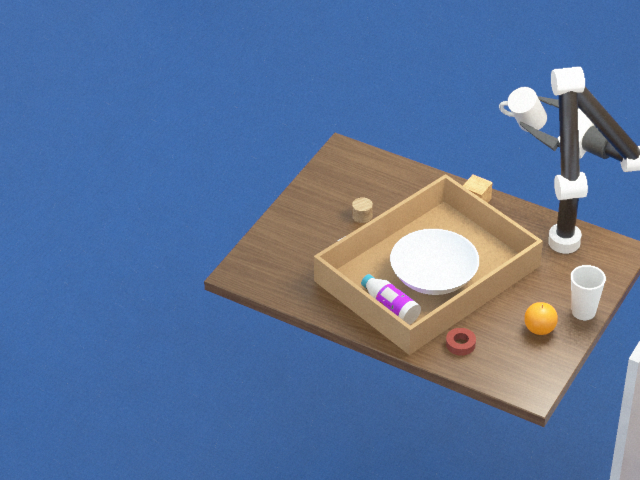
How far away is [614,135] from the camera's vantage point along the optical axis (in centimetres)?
390.3

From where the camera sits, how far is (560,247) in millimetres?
3952

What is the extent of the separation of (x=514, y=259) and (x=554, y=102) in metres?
0.481

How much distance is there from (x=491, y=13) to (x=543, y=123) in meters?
1.717

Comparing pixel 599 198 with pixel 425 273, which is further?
pixel 599 198

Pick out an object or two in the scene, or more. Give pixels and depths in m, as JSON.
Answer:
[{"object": "cylinder", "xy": [362, 210], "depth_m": 4.022}, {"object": "mug", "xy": [525, 108], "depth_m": 4.114}]

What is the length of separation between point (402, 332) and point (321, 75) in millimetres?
2009

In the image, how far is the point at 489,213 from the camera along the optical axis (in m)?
3.977

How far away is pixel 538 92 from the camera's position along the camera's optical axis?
5524 mm

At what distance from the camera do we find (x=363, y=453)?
14.674 ft

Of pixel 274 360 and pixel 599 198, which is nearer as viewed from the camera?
pixel 274 360

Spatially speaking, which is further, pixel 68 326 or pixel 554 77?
pixel 68 326

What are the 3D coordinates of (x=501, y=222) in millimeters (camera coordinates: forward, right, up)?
(3958, 402, 39)

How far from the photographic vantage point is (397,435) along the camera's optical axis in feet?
14.813

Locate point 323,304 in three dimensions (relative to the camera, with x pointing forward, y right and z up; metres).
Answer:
(3.857, 0.008, -0.139)

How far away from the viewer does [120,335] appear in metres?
4.779

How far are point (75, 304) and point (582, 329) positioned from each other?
1.625 meters

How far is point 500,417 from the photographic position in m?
4.556
